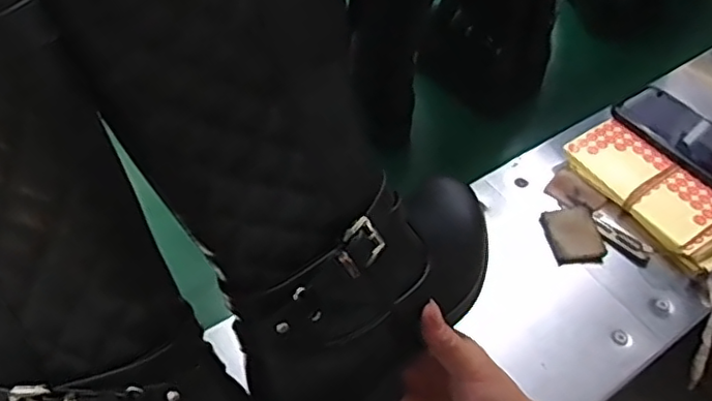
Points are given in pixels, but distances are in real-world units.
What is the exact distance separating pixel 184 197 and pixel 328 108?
9.9 centimetres

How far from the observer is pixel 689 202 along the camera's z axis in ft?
2.143

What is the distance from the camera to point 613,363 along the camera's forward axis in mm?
557

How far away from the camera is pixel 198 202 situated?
0.939 feet

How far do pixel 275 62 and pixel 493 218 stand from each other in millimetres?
403

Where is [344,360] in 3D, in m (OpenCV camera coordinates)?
(-0.007, 0.088, 0.349)

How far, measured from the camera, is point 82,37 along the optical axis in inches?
9.16

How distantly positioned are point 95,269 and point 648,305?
512 mm

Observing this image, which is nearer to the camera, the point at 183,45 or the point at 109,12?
the point at 109,12

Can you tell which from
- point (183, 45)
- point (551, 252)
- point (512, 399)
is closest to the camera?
point (183, 45)

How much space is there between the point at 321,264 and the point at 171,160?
98 millimetres

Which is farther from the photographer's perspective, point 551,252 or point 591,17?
point 591,17

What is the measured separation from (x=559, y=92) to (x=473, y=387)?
539 mm

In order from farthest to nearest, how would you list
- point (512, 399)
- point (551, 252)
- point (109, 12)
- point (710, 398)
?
1. point (710, 398)
2. point (551, 252)
3. point (512, 399)
4. point (109, 12)

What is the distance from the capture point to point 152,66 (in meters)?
0.254

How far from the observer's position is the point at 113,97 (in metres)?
0.250

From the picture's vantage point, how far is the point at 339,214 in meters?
0.341

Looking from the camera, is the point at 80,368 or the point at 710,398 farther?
the point at 710,398

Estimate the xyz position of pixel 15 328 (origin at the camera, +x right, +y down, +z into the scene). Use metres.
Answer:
(-0.156, 0.059, 0.291)

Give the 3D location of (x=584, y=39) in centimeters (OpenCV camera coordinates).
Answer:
(31.4, -22.1, 87.4)

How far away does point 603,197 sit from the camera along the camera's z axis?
0.675 meters

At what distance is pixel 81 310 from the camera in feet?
0.944

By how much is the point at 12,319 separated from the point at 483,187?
488 millimetres
